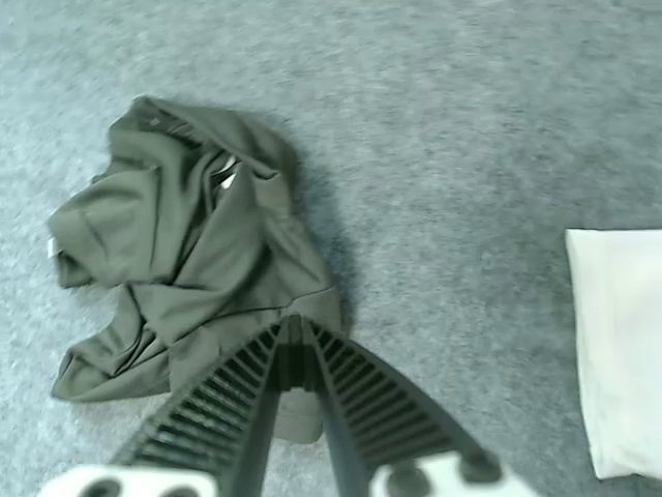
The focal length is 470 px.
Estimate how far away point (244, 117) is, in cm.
30.5
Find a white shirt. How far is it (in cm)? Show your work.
Pixel: (620, 353)
Edge pixels: (613, 231), (613, 476)
Size in pixels = 476 - 231 = 245 px
Physical size ≈ 14.5 cm
Distance = focal length × physical size / size in pixels = 470 × 14.5 / 245 = 27.8 cm
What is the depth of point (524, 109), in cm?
31.3
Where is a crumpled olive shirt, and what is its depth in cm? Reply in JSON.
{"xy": [187, 250], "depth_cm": 29.2}
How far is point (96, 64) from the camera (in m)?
0.364
